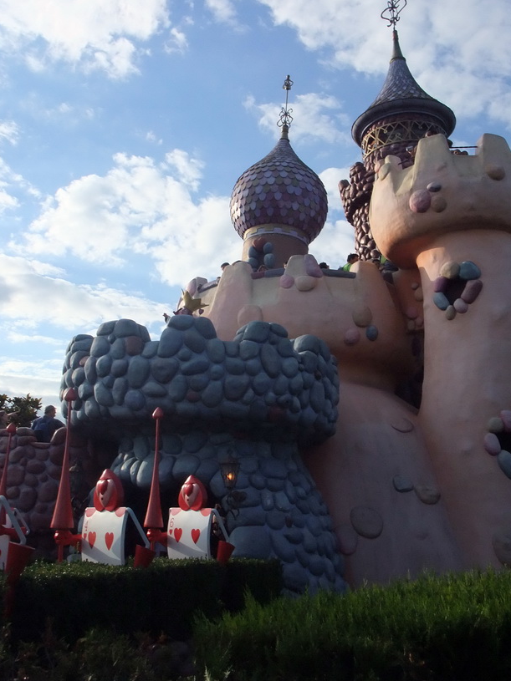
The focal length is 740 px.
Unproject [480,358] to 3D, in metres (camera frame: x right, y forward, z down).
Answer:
(2.78, 9.29, 0.21)

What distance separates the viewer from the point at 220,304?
10.6m

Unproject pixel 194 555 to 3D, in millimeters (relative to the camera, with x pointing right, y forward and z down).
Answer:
(-604, 7369, 2121)

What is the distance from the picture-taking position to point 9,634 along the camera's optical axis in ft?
14.9

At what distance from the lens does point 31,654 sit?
14.4 ft

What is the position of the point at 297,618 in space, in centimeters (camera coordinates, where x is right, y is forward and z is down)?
(21, 388, 144)

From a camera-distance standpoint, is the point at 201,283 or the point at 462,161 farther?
the point at 201,283

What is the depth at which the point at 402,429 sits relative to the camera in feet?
32.0

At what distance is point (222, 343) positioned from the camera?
8.32 meters

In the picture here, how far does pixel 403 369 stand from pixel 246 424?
336 centimetres

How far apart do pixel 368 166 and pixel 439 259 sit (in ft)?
12.8

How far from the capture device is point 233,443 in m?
8.55

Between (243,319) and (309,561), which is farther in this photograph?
(243,319)

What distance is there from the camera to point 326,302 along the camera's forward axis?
10.2 meters

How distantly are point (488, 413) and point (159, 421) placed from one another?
13.4 ft

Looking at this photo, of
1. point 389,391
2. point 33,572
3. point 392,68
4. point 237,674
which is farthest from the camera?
point 392,68

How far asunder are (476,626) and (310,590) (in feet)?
15.1

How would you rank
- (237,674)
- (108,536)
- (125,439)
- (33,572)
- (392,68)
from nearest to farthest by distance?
1. (237,674)
2. (33,572)
3. (108,536)
4. (125,439)
5. (392,68)

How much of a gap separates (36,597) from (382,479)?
5.25 m

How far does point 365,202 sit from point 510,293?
4.29 meters

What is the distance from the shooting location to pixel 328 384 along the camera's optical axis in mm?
9024

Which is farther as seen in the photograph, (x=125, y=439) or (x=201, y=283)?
(x=201, y=283)

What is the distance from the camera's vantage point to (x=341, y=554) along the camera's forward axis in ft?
29.4
